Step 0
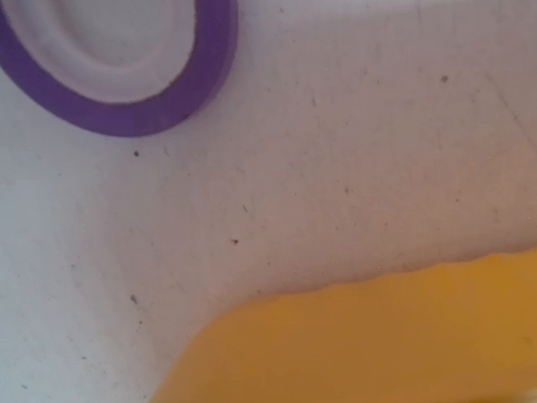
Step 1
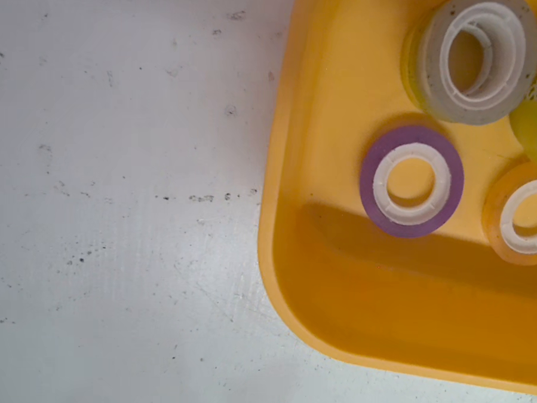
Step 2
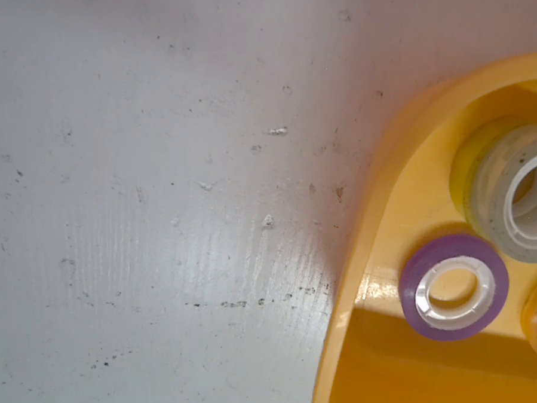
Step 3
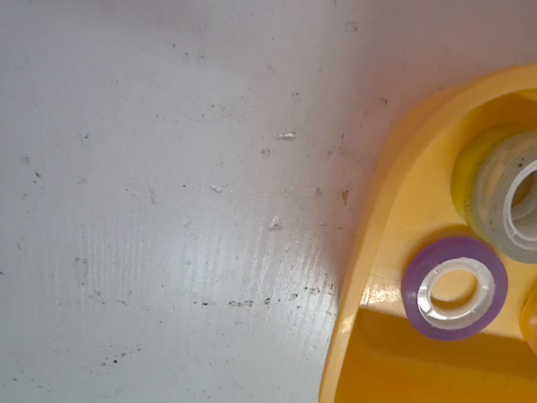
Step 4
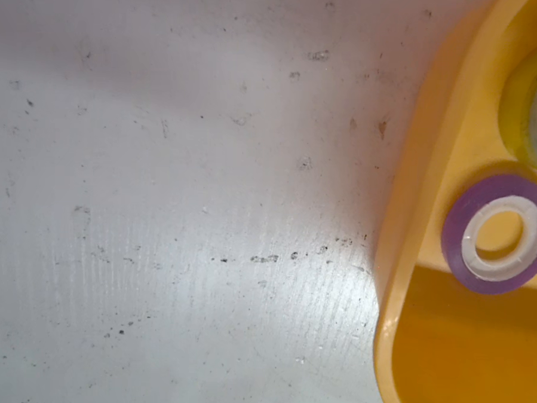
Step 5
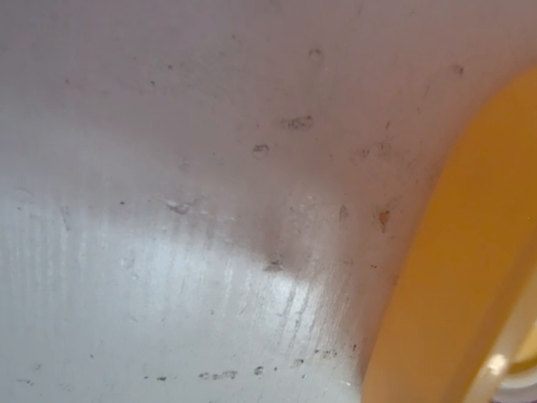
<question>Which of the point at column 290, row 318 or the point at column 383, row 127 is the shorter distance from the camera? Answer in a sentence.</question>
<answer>It's the point at column 383, row 127.</answer>
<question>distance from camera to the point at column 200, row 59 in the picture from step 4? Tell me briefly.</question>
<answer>Approximately 16.0 cm.</answer>
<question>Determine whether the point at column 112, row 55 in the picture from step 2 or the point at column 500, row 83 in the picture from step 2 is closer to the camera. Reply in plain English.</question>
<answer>The point at column 500, row 83 in the picture from step 2, I think.</answer>
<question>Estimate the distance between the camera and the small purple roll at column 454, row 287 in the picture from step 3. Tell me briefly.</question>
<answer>Looks like 18.7 cm.</answer>
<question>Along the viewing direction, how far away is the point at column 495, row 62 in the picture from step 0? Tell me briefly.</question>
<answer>9.5 cm, roughly.</answer>
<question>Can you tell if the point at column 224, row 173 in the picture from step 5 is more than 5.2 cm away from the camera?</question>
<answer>Yes</answer>
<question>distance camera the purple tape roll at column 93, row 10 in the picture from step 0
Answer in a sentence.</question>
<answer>Its depth is about 10.7 cm.</answer>
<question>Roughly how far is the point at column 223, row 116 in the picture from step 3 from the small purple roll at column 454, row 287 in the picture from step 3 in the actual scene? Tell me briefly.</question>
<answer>Roughly 13.3 cm in a straight line.</answer>
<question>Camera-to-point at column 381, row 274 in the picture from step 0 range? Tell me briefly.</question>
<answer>Looks like 11.6 cm.</answer>
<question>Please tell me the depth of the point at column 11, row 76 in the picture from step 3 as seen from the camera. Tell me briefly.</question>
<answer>Maybe 18.2 cm.</answer>
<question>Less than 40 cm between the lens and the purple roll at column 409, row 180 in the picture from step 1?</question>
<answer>Yes</answer>
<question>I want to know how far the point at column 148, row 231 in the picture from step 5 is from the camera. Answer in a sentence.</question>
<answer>I'd estimate 11.8 cm.</answer>
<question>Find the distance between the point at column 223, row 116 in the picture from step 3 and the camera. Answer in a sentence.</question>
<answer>I'd say 17.8 cm.</answer>
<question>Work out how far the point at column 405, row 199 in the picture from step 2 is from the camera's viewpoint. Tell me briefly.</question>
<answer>Roughly 17.2 cm.</answer>
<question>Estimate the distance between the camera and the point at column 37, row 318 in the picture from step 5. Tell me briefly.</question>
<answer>Somewhere near 12.8 cm.</answer>
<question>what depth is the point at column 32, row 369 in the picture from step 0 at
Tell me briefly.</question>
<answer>Approximately 14.2 cm.</answer>
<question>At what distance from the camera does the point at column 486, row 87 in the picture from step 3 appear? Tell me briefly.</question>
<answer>Roughly 10.1 cm.</answer>
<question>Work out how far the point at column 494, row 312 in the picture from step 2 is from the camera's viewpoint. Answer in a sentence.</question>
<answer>It's 17.6 cm away.</answer>
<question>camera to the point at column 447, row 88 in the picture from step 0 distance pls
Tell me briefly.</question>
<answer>9.9 cm or so.</answer>
